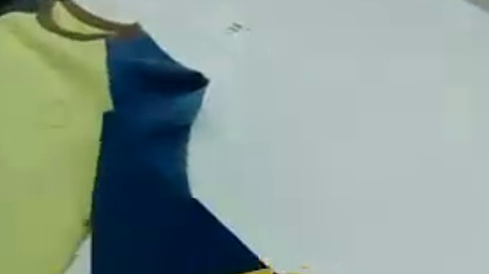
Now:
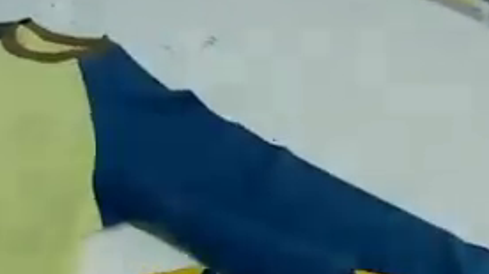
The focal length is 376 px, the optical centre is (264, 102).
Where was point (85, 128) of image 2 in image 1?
[101, 112]
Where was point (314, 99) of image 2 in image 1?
[330, 99]
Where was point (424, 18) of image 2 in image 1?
[456, 18]
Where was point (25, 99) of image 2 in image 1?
[51, 78]
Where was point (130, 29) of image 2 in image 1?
[158, 10]
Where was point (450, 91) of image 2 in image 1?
[469, 101]
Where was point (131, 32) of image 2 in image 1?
[160, 14]
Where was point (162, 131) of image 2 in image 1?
[177, 120]
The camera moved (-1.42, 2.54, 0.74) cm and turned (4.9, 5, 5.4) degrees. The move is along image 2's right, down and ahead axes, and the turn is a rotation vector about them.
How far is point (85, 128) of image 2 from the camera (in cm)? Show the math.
Match in image 1: (101, 112)
Lens distortion: too large to triangulate
Depth by eye ≈ 26.4 cm
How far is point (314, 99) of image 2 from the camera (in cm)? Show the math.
Match in image 1: (330, 99)
Lens distortion: small
Corrected for the turn = (330, 99) rotated by (-4.9, -5, -5.4) degrees = (298, 126)
Shift in y = 126 − 99 = 27 px
Pixels from centre = 126 − 102 = 24 px
Depth = (focal length × move down − pixels from centre × move ahead) / shift = (376 × 2.54 − 24 × 0.74) / 27 = (955.04 − 17.76) / 27 = 937.28 / 27 = 34.7 cm
